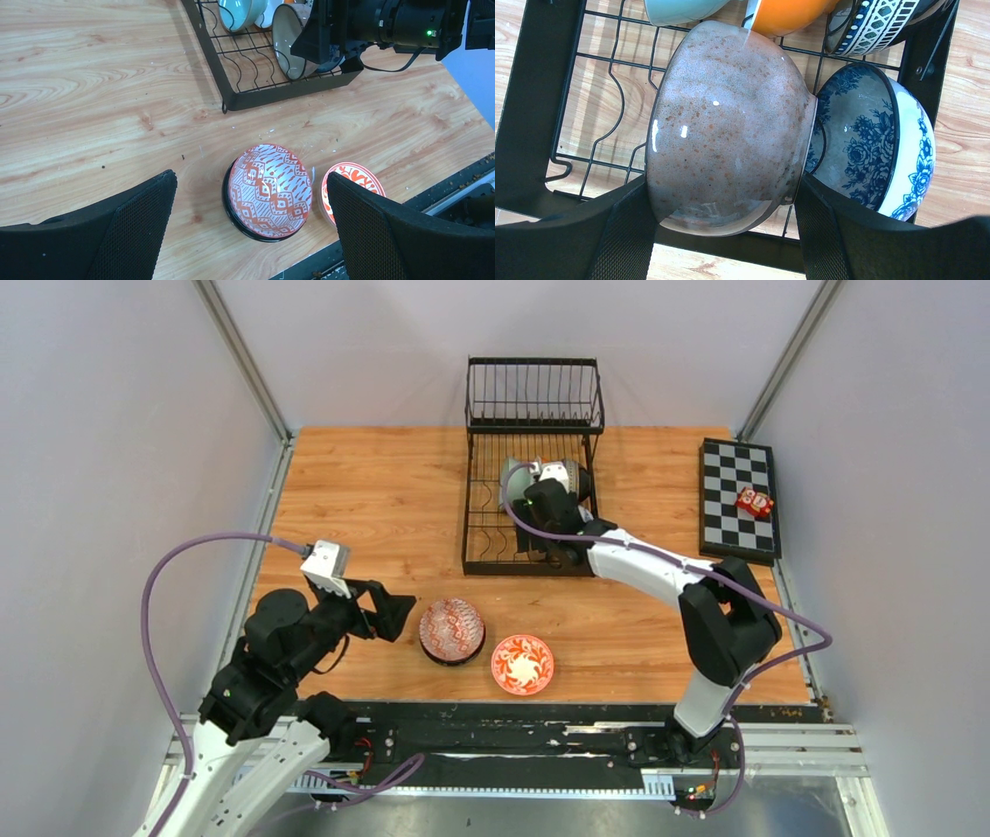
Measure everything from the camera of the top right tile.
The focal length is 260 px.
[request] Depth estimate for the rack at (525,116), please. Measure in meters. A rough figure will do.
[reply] 0.18 m.
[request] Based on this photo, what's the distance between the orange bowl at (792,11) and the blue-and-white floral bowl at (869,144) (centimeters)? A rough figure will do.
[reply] 11 cm.
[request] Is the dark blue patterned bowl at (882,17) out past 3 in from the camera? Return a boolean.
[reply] True
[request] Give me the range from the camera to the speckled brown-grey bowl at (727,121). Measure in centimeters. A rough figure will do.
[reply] 10 cm.
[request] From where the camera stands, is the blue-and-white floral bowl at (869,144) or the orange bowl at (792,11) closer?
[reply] The orange bowl.
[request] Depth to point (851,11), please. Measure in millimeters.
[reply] 147 mm.
